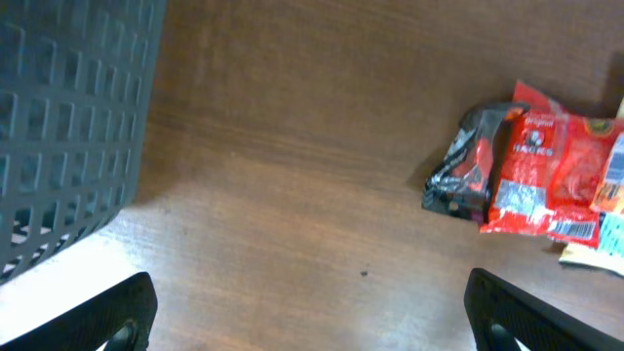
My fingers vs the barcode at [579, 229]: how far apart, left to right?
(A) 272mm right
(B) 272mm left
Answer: A
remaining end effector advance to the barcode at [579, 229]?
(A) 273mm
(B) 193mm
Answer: B
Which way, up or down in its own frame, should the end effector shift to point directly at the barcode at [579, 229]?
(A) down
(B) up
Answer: A
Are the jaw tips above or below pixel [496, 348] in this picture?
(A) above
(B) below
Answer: A
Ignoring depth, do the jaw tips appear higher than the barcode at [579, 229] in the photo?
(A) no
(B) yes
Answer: A
